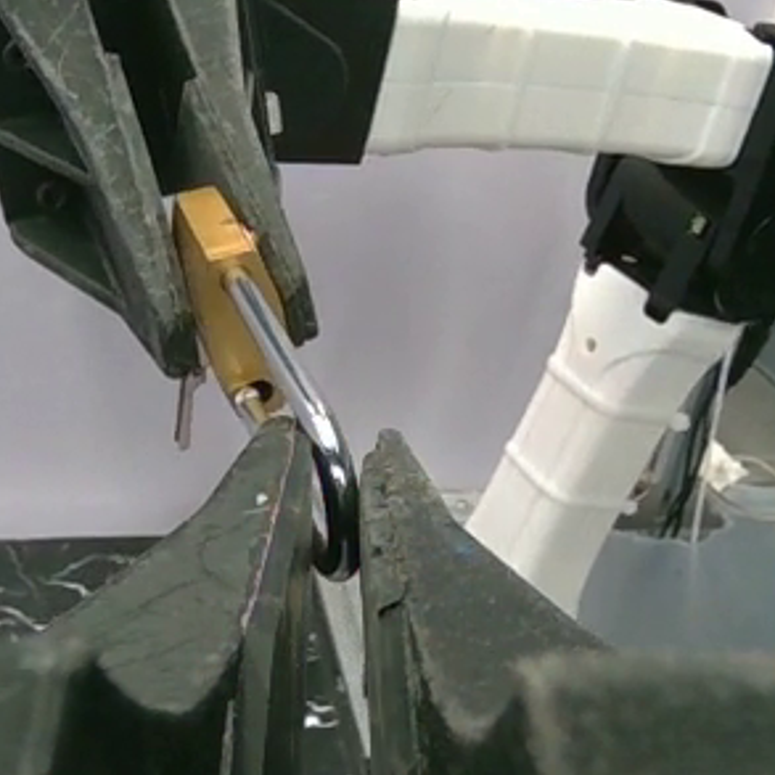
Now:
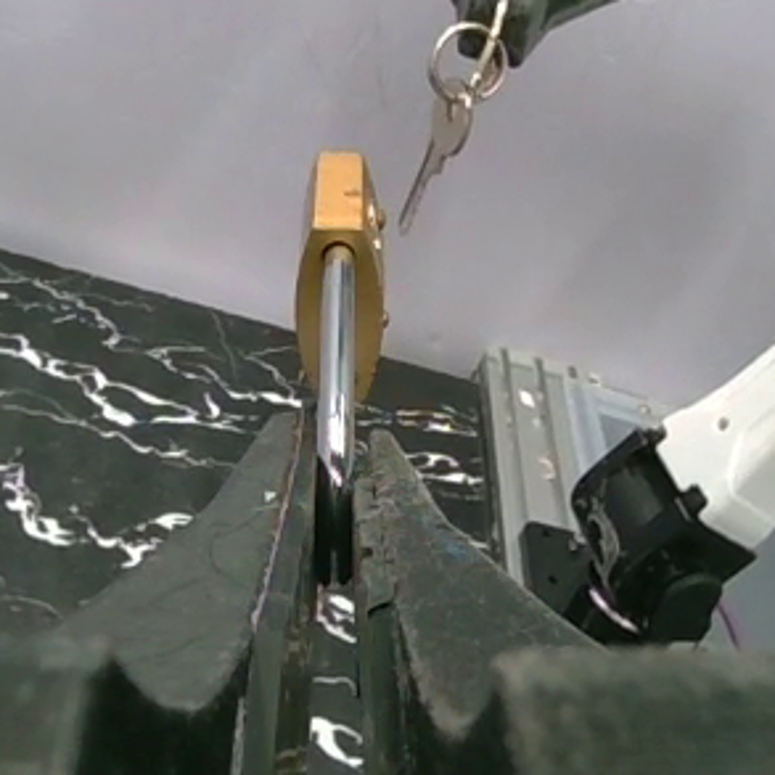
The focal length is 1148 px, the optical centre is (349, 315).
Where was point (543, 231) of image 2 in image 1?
[311, 368]
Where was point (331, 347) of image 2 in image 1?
moved
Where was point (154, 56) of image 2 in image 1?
out of view
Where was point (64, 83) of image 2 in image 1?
out of view
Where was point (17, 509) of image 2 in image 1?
out of view
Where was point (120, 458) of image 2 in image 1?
out of view
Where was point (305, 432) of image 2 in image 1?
on the gripper
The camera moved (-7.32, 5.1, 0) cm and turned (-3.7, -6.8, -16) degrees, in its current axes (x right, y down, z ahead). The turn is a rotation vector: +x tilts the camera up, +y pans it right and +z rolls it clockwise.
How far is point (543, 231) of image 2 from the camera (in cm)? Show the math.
In image 1: (311, 368)
Lens distortion: small
Corrected for the turn = (311, 368) rotated by (3.7, 6.8, 16) degrees = (443, 301)
Parallax in x = 443 - 543 = -100 px
Pixels from centre = 443 - 349 = 94 px
Depth = (focal length * move right - pixels from centre * move ahead) / parallax = (1148 * (-7.32) - 94 * 0) / (-100) = (-8403.36 - 0) / (-100) = -8403.36 / (-100) = 84.0 cm
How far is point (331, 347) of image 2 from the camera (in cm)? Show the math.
In image 1: it moved, so can't triangulate
Depth by eye ~ 14.6 cm
